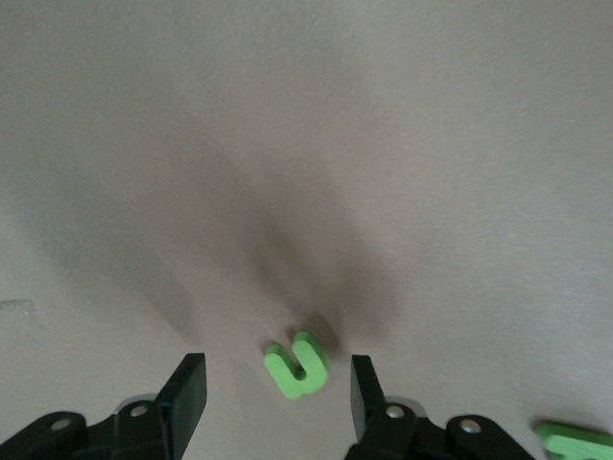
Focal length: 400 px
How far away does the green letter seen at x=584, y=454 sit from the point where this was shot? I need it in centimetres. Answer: Approximately 16cm
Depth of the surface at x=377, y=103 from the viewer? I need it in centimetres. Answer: Approximately 15cm
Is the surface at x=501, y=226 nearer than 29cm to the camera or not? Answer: Yes
